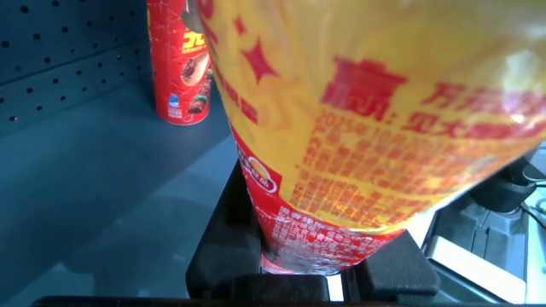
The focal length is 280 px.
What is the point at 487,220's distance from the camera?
0.406 meters

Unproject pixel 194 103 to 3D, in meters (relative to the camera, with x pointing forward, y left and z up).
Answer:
(0.298, 0.083, 0.058)

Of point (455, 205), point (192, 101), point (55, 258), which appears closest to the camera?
point (55, 258)

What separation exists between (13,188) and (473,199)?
1.809ft

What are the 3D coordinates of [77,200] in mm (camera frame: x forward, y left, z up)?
(233, 164, -35)

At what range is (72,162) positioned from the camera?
9.88 inches

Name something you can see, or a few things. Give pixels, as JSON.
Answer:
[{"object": "can", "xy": [181, 68]}]

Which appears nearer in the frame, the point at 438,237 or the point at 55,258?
the point at 55,258

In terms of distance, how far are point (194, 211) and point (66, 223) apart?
9.9cm

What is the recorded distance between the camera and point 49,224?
216mm

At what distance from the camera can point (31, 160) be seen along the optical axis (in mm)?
241

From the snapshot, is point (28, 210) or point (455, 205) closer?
point (28, 210)

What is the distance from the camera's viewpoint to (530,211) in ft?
1.358

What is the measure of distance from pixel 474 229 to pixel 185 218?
0.390 m

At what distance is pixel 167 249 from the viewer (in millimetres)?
229

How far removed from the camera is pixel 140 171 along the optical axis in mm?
265

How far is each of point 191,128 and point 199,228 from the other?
12.1cm

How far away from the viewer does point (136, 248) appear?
0.731 feet
